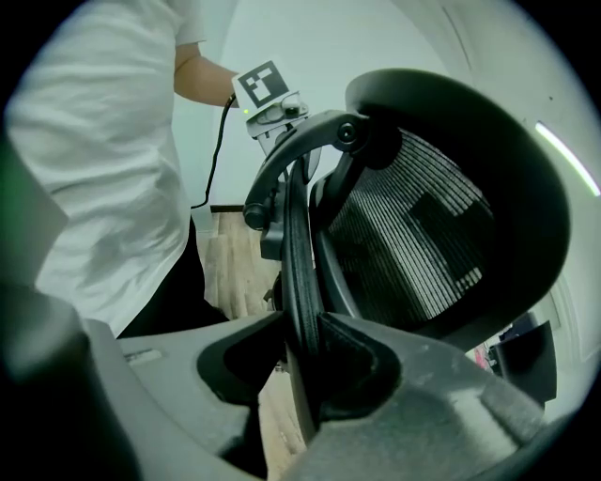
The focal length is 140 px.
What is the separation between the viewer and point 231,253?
1.251 m

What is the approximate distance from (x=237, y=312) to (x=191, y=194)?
1.032 metres

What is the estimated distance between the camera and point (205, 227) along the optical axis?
1.275m

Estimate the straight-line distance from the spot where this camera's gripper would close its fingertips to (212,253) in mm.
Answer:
1363

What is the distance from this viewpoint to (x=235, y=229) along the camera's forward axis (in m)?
1.432

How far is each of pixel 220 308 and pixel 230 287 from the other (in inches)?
7.25

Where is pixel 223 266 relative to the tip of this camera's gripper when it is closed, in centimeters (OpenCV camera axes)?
(-68.9, 17.4, 104.2)

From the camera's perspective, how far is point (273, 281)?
1205 mm

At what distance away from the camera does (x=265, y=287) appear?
114.4cm

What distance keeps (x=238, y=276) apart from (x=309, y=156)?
45.84 inches

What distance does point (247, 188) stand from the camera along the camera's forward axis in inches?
56.73

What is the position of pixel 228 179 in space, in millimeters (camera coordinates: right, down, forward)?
(-751, -623, 1297)

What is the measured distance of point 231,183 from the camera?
52.69 inches

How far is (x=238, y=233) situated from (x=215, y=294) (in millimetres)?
659

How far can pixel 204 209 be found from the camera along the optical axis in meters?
1.125

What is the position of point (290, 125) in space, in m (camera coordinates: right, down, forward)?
(-0.018, -0.180, 0.186)

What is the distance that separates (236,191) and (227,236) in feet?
1.646

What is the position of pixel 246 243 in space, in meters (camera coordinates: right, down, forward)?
(-0.554, 0.032, 1.364)

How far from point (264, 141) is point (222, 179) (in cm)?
139.0

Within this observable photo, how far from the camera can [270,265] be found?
4.243 ft
